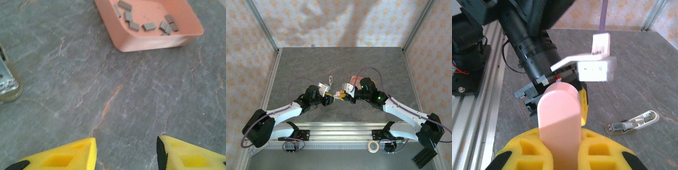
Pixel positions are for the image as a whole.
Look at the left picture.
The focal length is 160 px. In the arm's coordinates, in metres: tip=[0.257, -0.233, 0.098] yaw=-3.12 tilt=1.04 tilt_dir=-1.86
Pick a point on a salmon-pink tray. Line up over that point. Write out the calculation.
Salmon-pink tray: at (159, 44)
Spot straight below the gripper: (87, 157)
Gap right in the image ≈ 0.091 m
Gap up in the image ≈ 0.169 m
Image right, in the arm's axes = (cos(yaw), sin(yaw)) = (cos(-3.12), sin(-3.12)) = (-1.000, -0.022)
Image up, in the arm's axes = (-sin(yaw), cos(yaw)) = (0.022, -1.000)
Move = gap right · image right + gap up · image up = 0.091 · (-1.000, -0.022) + 0.169 · (0.022, -1.000) = (-0.087, -0.171) m
Goal = tip + move = (0.257, -0.233) + (-0.087, -0.171) = (0.170, -0.404) m
Length of the move = √((-0.087)² + (-0.171)²) = 0.192 m
Lined up before the move (within 0.02 m)? 0.192 ≥ 0.02, so no
